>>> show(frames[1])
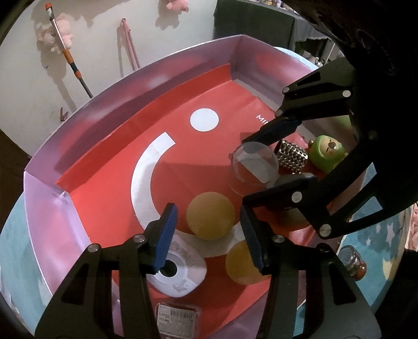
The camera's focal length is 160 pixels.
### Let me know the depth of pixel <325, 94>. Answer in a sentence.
From the lens, pixel <325, 94> is about 8.8 cm away.

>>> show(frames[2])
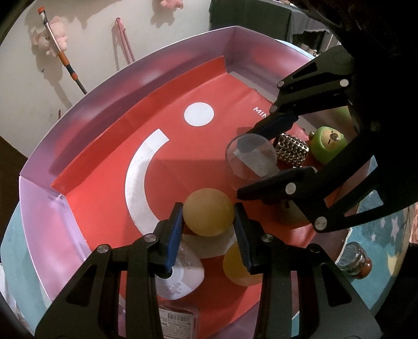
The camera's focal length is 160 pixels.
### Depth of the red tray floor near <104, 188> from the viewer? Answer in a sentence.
The camera is separated from the red tray floor near <104, 188> by 13.6 cm.

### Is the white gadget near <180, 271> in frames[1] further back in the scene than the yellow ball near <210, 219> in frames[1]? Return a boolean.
false

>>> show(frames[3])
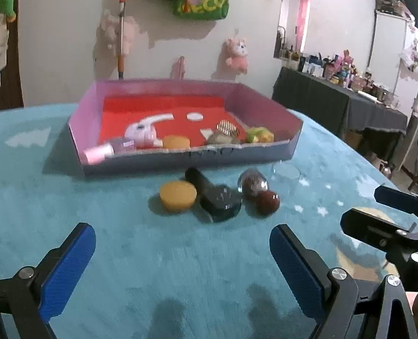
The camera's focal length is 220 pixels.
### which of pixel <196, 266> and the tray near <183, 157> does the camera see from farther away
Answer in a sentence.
Of the two, pixel <196, 266> and the tray near <183, 157>, the farther is the tray near <183, 157>.

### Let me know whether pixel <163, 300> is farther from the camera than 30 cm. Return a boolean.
false

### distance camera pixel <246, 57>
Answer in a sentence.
The image puts pixel <246, 57> at a depth of 132.7 cm.

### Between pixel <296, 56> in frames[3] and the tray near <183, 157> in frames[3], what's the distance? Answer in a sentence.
The distance from pixel <296, 56> in frames[3] to the tray near <183, 157> in frames[3] is 159.7 cm.

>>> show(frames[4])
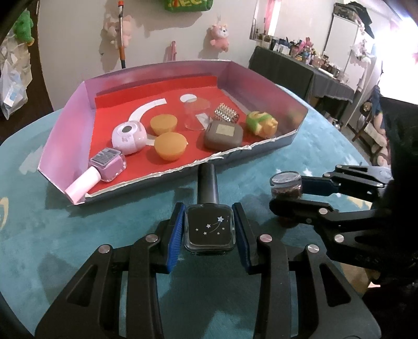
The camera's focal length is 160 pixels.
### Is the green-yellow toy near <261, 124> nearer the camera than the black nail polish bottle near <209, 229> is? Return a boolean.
false

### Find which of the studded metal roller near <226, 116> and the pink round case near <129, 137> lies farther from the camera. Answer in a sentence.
Between the studded metal roller near <226, 116> and the pink round case near <129, 137>, the one lying at greater depth is the studded metal roller.

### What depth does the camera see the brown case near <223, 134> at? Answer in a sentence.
The estimated depth of the brown case near <223, 134> from the camera is 19.6 cm.

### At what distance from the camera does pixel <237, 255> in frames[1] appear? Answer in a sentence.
Measured from the camera, pixel <237, 255> in frames[1] is 10.2 cm away.

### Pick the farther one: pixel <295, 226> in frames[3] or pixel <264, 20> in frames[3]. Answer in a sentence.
Measured from the camera, the farther of pixel <295, 226> in frames[3] and pixel <264, 20> in frames[3] is pixel <264, 20> in frames[3].

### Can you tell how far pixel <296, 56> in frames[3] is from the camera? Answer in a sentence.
Relative to the camera, pixel <296, 56> in frames[3] sits at a depth of 143.1 cm.

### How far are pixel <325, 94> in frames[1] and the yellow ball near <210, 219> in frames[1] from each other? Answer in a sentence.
The vector from pixel <325, 94> in frames[1] to the yellow ball near <210, 219> in frames[1] has a length of 13.2 cm.

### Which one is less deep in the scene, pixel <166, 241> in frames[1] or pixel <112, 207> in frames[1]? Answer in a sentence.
Between pixel <166, 241> in frames[1] and pixel <112, 207> in frames[1], the one more in the foreground is pixel <166, 241> in frames[1].

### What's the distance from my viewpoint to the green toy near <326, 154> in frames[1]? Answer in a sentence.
The z-distance from the camera to the green toy near <326, 154> in frames[1] is 12.7 cm.

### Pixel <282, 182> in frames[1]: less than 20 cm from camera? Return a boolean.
true

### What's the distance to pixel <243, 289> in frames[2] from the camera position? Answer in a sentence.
Pixel <243, 289> in frames[2] has a depth from the camera of 9.9 cm.

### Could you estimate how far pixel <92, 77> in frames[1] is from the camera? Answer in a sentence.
The z-distance from the camera to pixel <92, 77> in frames[1] is 72.0 cm.

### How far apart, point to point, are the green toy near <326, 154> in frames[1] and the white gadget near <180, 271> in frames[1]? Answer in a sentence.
From the green toy near <326, 154> in frames[1] to the white gadget near <180, 271> in frames[1] it is 16.4 cm.

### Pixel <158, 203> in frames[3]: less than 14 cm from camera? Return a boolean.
false

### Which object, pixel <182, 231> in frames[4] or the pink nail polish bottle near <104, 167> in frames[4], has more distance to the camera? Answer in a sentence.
For pixel <182, 231> in frames[4] versus the pink nail polish bottle near <104, 167> in frames[4], the deeper object is the pink nail polish bottle near <104, 167> in frames[4].

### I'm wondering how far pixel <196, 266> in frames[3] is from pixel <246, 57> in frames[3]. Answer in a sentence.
The direct distance between pixel <246, 57> in frames[3] and pixel <196, 266> in frames[3] works out to 143.5 cm.

